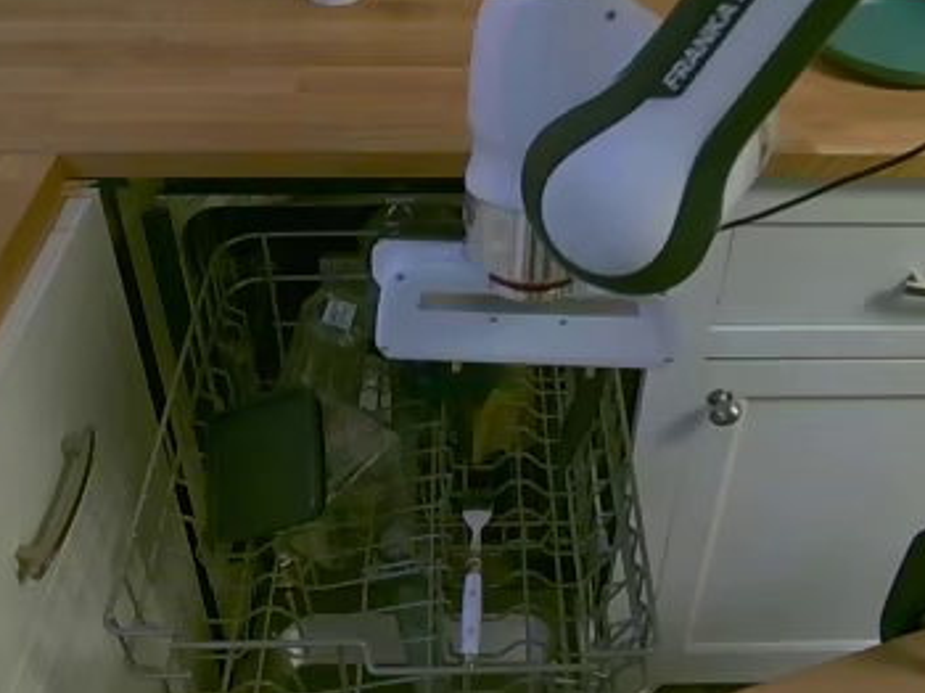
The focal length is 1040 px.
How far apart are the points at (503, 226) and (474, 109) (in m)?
0.07
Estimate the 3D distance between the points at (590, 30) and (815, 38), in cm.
15.0
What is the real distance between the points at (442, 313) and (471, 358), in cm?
3.9
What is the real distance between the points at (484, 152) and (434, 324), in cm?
12.8
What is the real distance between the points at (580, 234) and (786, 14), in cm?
13.4
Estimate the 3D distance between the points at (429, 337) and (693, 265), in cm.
23.1
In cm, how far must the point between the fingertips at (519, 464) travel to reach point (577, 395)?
8.0
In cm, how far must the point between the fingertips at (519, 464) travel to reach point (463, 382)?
8.7
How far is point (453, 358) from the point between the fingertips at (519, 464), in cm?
10.7
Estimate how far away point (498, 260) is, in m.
0.63
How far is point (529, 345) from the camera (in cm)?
67.7
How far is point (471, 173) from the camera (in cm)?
62.6
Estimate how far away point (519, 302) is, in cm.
66.6
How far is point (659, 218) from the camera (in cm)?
47.6
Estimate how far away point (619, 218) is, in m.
0.48
